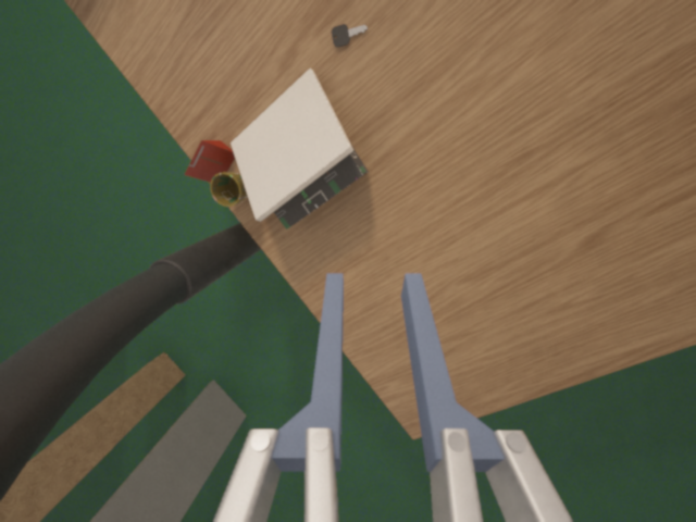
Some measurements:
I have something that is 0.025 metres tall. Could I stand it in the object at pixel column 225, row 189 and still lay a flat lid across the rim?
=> Yes
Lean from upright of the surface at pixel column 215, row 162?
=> 35°
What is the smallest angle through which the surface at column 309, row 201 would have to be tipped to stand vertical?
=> 90°
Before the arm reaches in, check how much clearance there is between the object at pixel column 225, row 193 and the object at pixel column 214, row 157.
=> 0.016 metres
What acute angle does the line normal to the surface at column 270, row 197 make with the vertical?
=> 33°
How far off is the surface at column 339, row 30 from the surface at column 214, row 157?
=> 0.241 metres
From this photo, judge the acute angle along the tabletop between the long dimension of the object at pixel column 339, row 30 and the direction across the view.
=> 10°
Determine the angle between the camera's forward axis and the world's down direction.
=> 24°
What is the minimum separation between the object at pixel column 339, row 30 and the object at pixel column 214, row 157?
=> 0.204 metres
